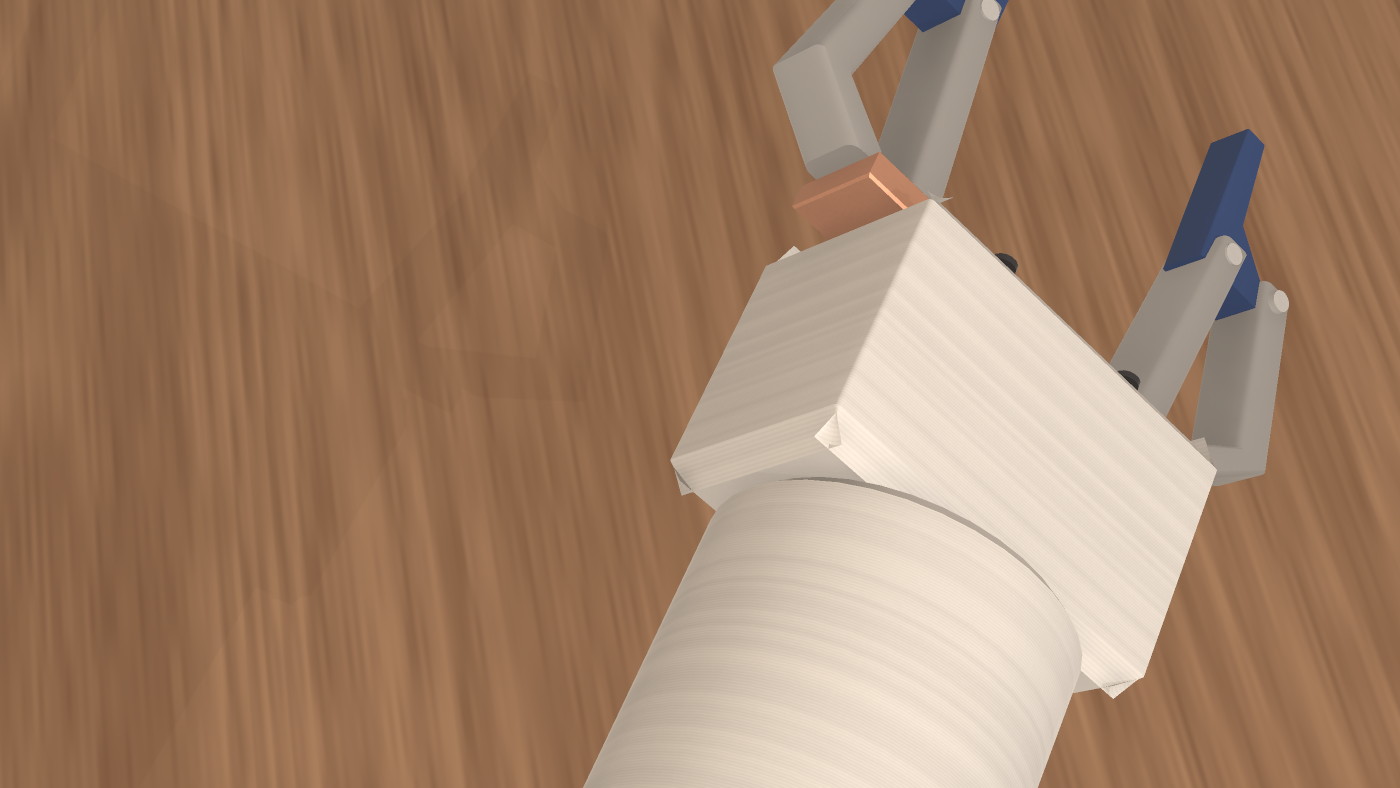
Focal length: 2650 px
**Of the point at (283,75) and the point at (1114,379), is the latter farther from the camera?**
nope

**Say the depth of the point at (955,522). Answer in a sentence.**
Relative to the camera, the point at (955,522) sits at a depth of 42.9 cm.

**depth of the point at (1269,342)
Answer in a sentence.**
The point at (1269,342) lies at roughly 52.6 cm from the camera.

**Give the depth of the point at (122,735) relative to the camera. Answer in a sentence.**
The point at (122,735) lies at roughly 68.0 cm from the camera.

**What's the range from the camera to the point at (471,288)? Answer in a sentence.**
Seen from the camera, the point at (471,288) lies at a depth of 75.9 cm.

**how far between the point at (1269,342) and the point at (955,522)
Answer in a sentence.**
Measured point to point, the point at (1269,342) and the point at (955,522) are 12.4 cm apart.

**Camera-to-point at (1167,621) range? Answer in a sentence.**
The image puts the point at (1167,621) at a depth of 69.9 cm.

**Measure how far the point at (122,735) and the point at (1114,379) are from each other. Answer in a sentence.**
Going straight from the point at (122,735) to the point at (1114,379) covers 31.7 cm.

